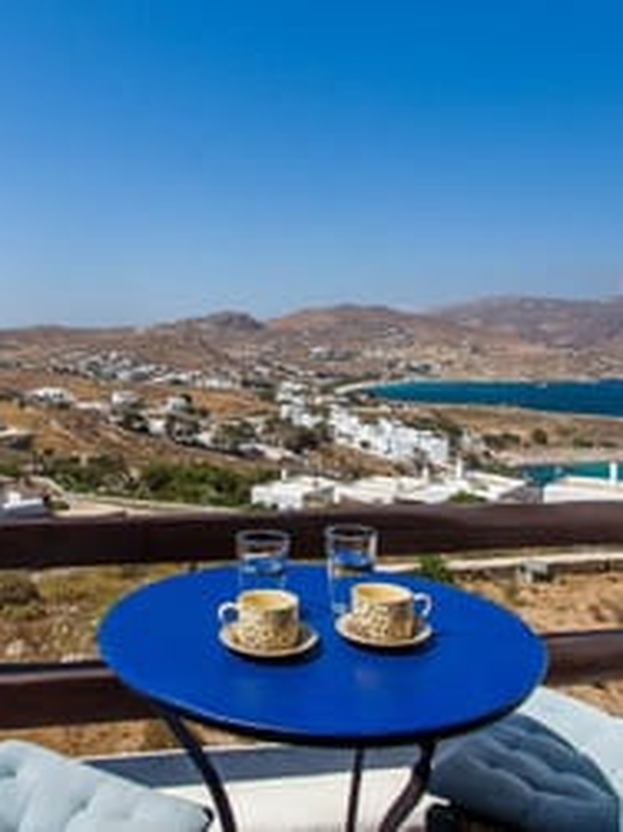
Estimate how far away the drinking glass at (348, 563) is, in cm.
143.6
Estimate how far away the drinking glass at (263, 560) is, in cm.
145.7
